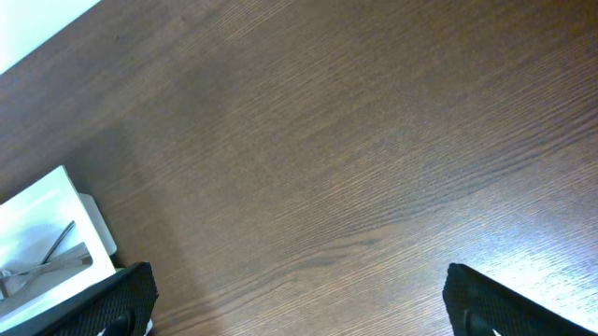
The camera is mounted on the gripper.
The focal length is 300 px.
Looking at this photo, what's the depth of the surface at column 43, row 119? 39.6 centimeters
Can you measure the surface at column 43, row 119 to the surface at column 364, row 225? 43.2 centimeters
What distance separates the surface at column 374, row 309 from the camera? 31.7 centimeters
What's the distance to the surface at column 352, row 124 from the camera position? 32.5 centimeters
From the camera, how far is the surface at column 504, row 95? 29.8 centimeters
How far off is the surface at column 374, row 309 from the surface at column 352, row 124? 19.7 centimeters
